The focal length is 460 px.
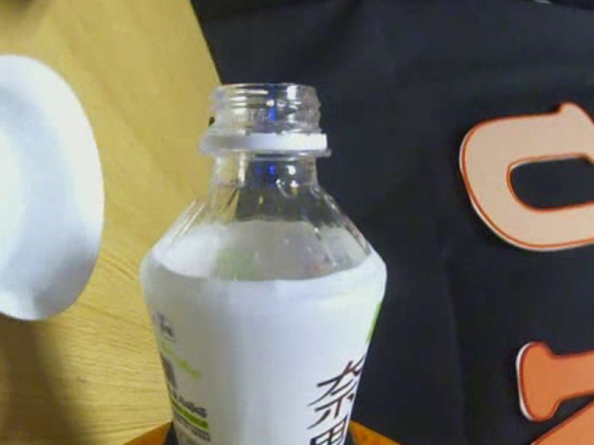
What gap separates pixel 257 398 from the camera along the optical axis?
0.291 ft

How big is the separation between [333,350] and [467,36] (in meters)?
0.742

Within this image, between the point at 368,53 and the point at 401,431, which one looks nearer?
the point at 401,431

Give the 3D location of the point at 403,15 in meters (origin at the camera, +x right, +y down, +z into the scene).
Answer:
(0.195, -0.413, 0.693)

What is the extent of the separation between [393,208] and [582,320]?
0.326 meters

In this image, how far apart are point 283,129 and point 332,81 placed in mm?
641

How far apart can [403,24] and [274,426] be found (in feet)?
2.498

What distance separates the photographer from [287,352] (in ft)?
0.281

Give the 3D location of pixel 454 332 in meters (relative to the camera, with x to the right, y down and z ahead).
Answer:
(0.204, 0.156, 0.527)

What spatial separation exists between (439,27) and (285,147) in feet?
2.362

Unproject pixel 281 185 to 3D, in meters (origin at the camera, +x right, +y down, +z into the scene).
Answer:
(-0.003, -0.010, 0.099)

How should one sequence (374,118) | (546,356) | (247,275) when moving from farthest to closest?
1. (374,118)
2. (546,356)
3. (247,275)

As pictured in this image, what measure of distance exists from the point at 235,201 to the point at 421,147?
0.601 metres

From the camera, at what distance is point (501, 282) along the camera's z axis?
544mm

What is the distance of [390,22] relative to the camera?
0.685 m

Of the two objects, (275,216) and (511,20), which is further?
(511,20)

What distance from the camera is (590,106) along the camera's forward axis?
645mm

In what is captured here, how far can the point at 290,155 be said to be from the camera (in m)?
0.098

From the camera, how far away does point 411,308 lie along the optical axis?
0.563m

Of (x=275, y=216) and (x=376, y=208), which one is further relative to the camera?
(x=376, y=208)

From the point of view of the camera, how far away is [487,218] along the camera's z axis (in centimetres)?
58.7

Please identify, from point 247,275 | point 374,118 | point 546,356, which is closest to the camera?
point 247,275

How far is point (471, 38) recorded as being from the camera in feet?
2.144
